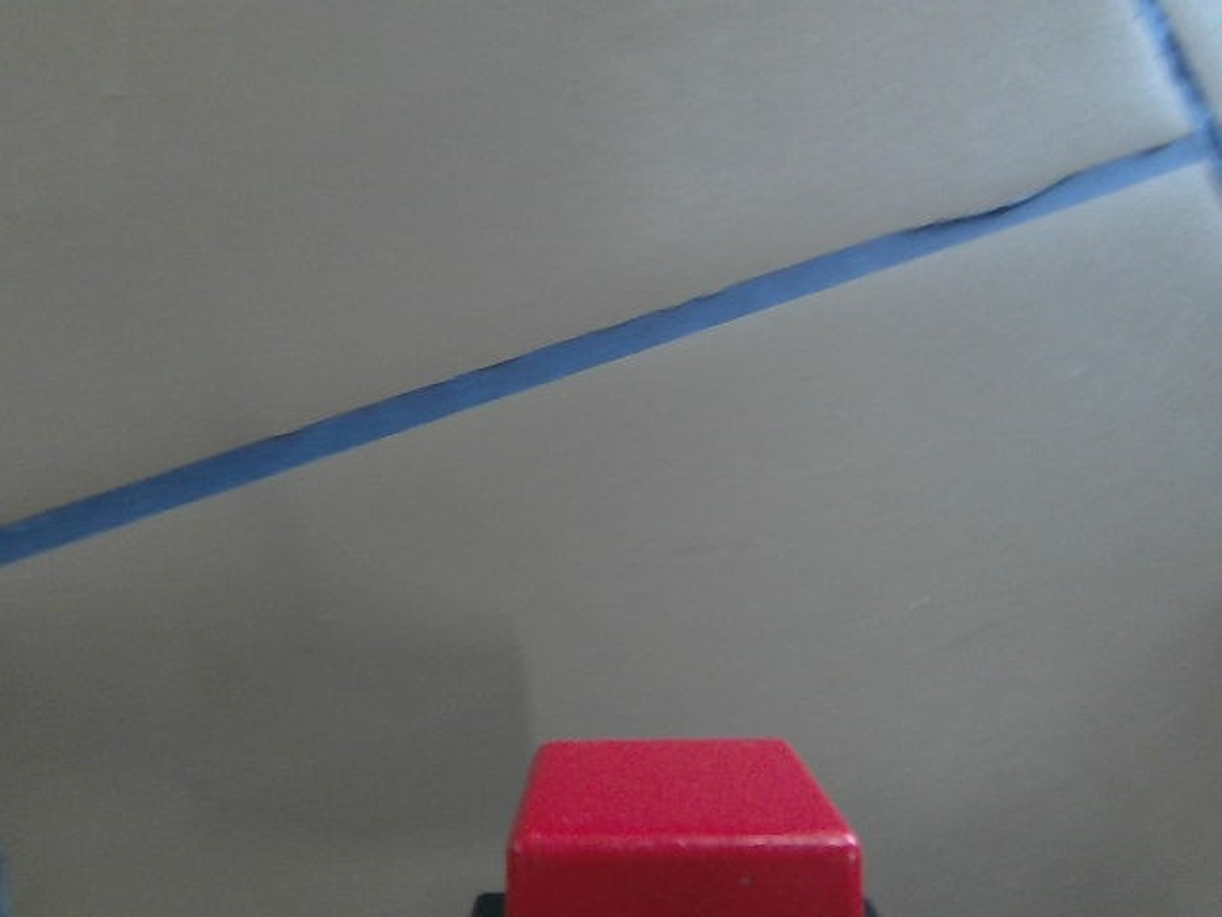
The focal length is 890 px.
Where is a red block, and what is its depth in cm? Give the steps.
Location: (673, 826)
Opposite edges: (514, 828), (850, 828)
Apparent size = 850 - 514 = 336 px
Real size: about 5.1 cm
Depth = focal length * real size / apparent size = 890 * 5.1 / 336 = 13.5 cm
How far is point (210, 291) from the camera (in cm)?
23.7
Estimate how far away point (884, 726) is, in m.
0.240
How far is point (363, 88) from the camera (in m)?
0.252
